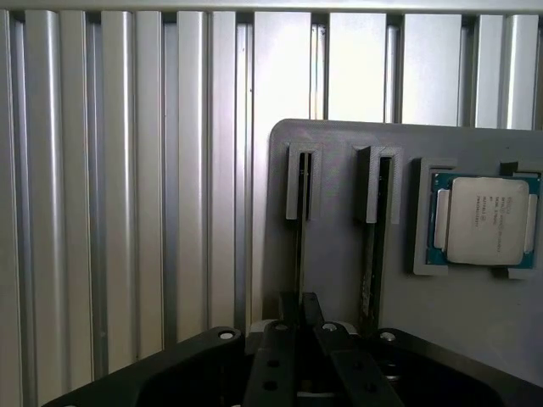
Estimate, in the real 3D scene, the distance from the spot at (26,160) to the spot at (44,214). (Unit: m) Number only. 0.031
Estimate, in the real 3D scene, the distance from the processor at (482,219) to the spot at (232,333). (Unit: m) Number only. 0.130
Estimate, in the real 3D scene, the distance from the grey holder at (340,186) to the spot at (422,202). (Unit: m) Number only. 0.040
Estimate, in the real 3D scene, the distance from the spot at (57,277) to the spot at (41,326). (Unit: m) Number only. 0.029
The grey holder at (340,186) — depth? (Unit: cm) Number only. 17.2
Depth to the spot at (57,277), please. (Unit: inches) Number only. 7.2
